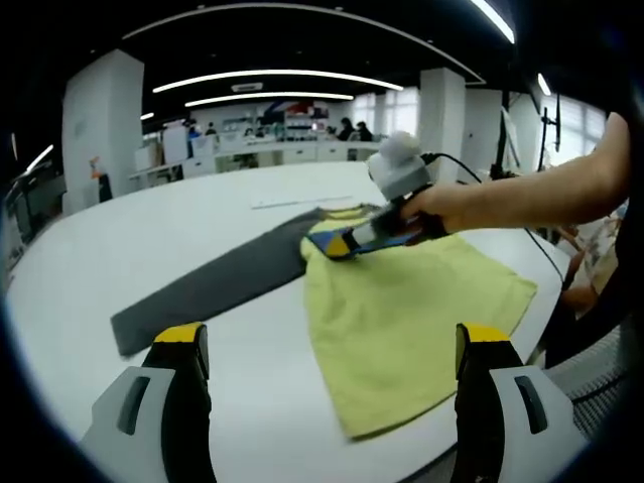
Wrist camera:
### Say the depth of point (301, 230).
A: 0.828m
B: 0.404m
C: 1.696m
B: 0.404m

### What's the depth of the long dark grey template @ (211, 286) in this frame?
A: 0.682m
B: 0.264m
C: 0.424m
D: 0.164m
B: 0.264m

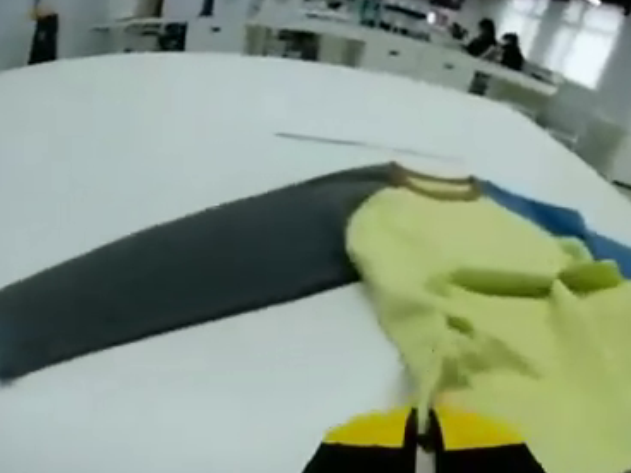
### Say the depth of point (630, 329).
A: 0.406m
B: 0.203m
B: 0.203m

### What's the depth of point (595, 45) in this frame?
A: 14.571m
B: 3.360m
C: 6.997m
B: 3.360m

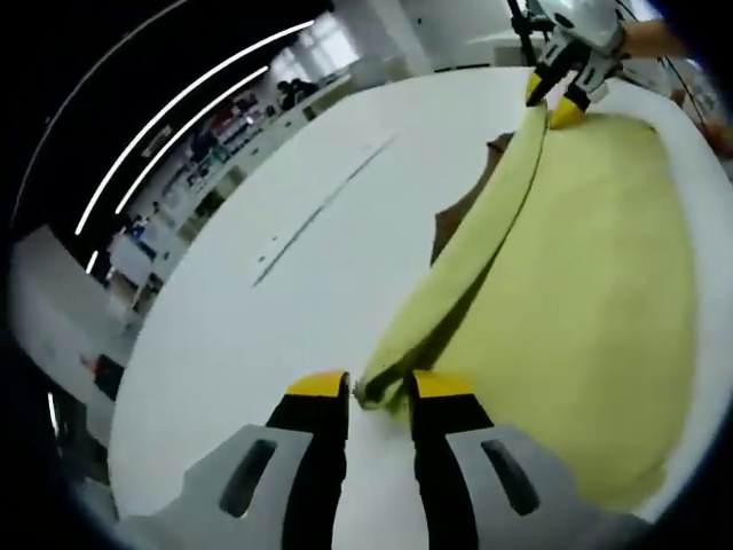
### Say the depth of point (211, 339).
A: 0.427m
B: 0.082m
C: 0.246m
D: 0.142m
C: 0.246m

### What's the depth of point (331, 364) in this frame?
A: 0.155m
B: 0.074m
A: 0.155m

